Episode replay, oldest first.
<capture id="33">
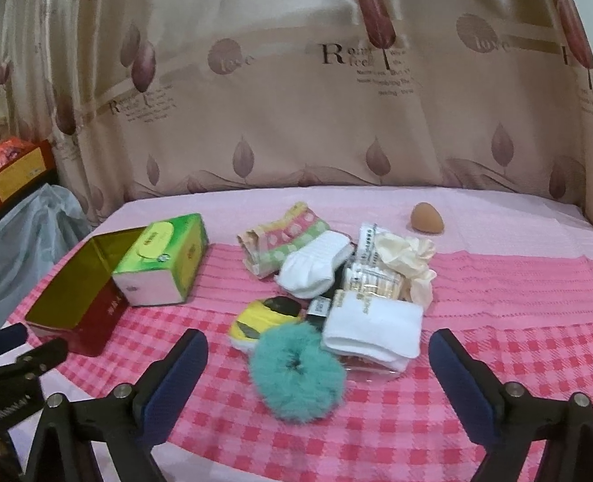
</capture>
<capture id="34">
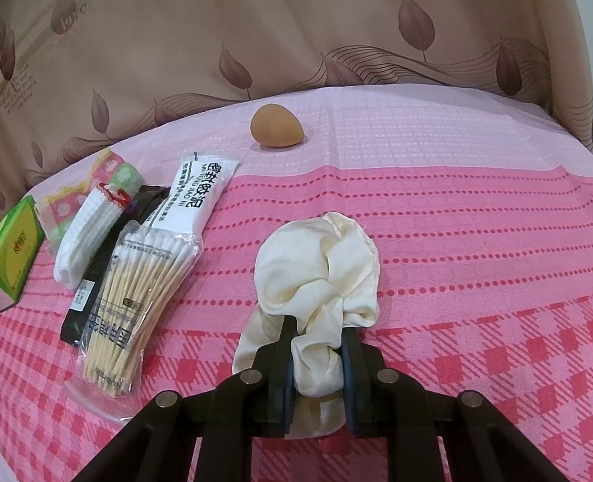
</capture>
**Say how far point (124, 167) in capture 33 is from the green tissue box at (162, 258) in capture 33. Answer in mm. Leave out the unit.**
563

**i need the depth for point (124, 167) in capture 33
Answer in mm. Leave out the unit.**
680

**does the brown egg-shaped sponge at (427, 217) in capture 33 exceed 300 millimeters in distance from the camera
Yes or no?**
yes

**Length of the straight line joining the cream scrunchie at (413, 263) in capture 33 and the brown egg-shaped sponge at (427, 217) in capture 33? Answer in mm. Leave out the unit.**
144

